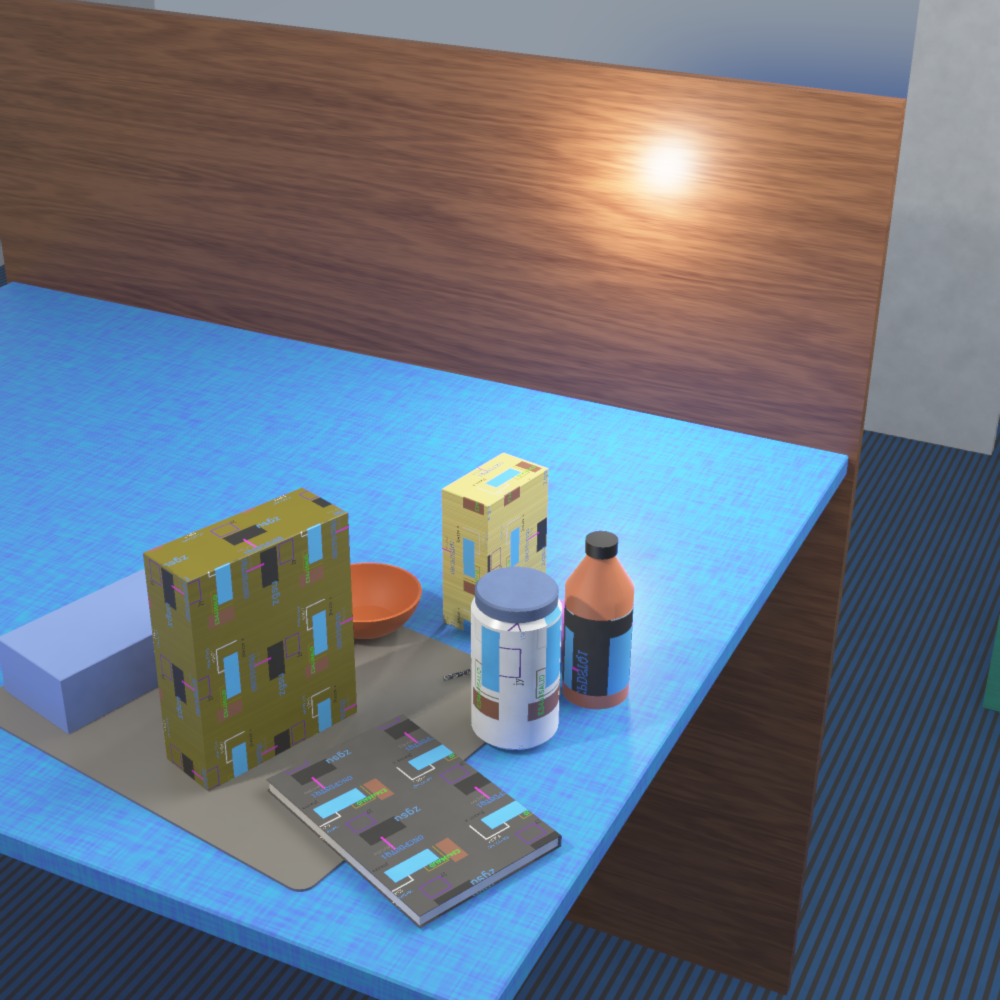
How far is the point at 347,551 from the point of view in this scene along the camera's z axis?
137.7 cm

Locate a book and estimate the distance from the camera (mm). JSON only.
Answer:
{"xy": [413, 818], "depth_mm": 1313}

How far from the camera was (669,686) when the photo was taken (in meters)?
1.51

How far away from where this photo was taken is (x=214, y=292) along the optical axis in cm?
227.1

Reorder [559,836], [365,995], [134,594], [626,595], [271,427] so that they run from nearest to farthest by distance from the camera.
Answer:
[559,836] → [626,595] → [134,594] → [271,427] → [365,995]

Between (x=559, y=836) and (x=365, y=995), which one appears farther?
(x=365, y=995)

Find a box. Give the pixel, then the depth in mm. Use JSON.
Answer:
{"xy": [252, 634], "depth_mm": 1330}

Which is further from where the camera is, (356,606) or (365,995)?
(365,995)

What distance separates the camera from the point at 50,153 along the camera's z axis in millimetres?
2294

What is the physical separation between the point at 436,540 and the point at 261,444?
0.33 m

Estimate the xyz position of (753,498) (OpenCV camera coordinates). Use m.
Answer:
(0.296, -0.002, 1.840)

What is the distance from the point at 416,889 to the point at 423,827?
0.07 metres

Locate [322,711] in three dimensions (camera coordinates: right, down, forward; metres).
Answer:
(-0.161, 0.192, 1.428)

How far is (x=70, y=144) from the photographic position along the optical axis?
2.27 metres

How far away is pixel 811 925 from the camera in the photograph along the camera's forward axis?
98.48 inches

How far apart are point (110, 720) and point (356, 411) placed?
692 millimetres

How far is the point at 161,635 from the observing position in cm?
132.4

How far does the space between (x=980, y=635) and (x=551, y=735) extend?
2045 mm

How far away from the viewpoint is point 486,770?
4.574 feet
